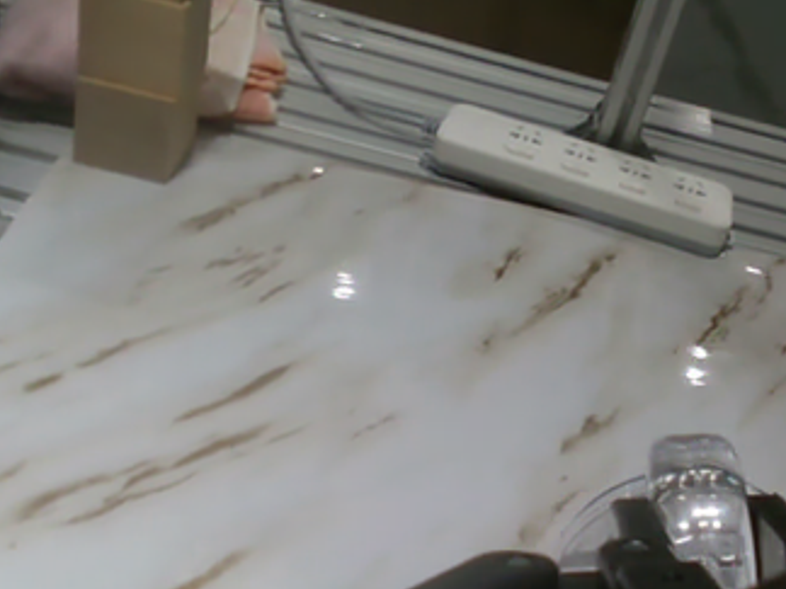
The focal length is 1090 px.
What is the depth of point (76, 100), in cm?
66.4
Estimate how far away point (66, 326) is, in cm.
56.7
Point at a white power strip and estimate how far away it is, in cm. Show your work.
Location: (520, 158)
Opposite edges: (438, 133), (730, 223)
Span in pixels = sqrt((730 - 438)^2 + (223 - 133)^2) = 306 px
Actual span: about 21.9 cm
Depth = focal length * actual span / span in pixels = 1090 * 21.9 / 306 = 78.0 cm
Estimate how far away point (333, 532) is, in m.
0.50
